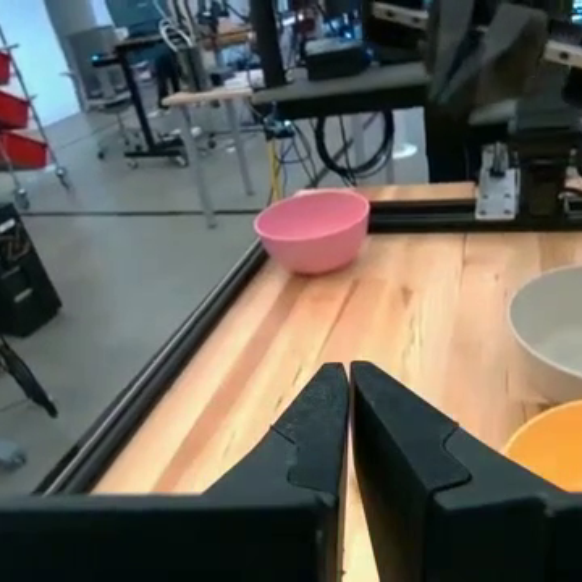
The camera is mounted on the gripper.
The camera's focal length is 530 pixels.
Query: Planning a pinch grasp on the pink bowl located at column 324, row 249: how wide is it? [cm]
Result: 14.3 cm
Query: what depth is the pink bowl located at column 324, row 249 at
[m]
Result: 0.646 m
